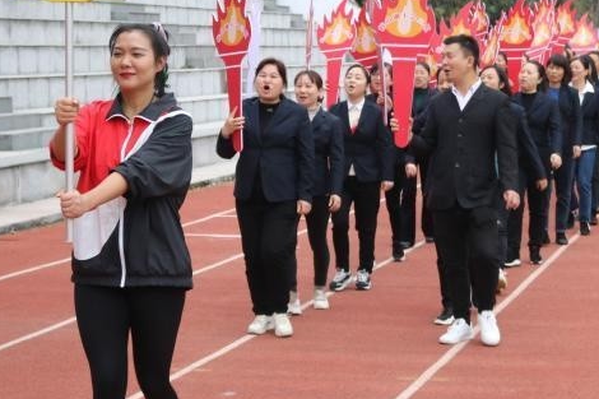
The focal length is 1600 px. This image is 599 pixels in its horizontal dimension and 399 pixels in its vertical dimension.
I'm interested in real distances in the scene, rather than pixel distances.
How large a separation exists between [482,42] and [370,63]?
646cm

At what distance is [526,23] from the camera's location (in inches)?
813

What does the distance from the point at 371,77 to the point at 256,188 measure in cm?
422

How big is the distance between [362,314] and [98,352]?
5572mm

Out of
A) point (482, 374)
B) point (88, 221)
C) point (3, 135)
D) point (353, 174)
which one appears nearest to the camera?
point (88, 221)

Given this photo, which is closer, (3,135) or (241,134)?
(241,134)

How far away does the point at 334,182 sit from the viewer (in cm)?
1158

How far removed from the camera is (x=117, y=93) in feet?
21.2

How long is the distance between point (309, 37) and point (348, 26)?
1297mm

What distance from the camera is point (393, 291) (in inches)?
502

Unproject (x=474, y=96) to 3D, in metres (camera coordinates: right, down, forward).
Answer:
(1.14, -0.67, 10.42)

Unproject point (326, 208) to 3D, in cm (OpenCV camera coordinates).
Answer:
(20, 7, 1183)

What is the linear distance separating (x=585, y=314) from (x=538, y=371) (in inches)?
83.9

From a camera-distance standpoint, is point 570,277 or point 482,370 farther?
point 570,277

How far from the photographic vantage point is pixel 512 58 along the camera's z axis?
20.3 metres

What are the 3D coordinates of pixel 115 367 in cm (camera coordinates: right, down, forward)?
(-71, 65, 620)

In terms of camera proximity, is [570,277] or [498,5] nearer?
[570,277]

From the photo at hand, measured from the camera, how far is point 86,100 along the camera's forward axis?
24045 millimetres

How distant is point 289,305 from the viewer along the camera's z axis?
11.6 metres

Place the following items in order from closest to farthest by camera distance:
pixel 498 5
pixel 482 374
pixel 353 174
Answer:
pixel 482 374 < pixel 353 174 < pixel 498 5

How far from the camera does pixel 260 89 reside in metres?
10.5

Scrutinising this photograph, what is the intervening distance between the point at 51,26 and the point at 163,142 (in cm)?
1972

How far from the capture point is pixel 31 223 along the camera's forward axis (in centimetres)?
1712
